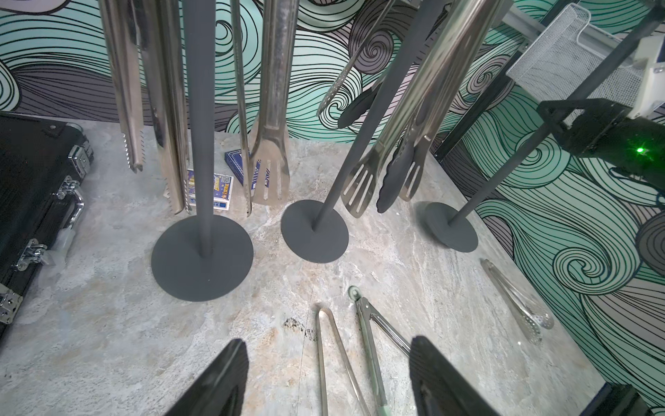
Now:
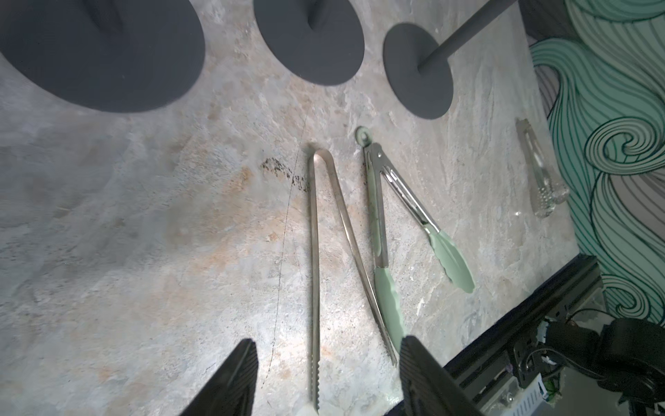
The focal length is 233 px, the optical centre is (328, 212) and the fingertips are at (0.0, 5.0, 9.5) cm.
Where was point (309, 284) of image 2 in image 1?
out of view
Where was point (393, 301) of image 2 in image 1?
out of view
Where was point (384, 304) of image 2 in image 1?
out of view
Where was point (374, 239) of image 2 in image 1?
[372, 378]
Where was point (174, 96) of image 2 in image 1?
[234, 286]
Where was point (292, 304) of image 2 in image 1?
out of view
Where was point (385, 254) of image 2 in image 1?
[382, 393]
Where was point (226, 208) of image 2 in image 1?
[258, 360]
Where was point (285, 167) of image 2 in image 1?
[299, 324]
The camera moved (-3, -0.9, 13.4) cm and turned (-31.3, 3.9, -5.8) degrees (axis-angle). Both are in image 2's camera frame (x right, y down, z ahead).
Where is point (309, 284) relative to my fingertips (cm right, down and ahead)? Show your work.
Match in image 1: out of view, so can't triangulate
Depth by eye ≈ 24.7 cm
Right of the camera ≈ -2.0 cm
Down from the camera ≈ 7.2 cm
Offset = (right, down, depth) − fingertips = (-2.0, 7.2, 24.7) − (0.0, 5.0, 9.5) = (-2.0, 2.2, 15.2) cm
Between the fingers? no
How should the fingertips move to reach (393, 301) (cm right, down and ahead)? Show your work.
Match in image 1: out of view, so can't triangulate
Depth by eye ≈ 25.3 cm
Right of the camera ≈ 7.0 cm
Down from the camera ≈ 9.1 cm
Offset = (right, down, depth) − fingertips = (7.0, 9.1, 25.3) − (0.0, 5.0, 9.5) = (7.0, 4.1, 15.8) cm
Between the fingers? no
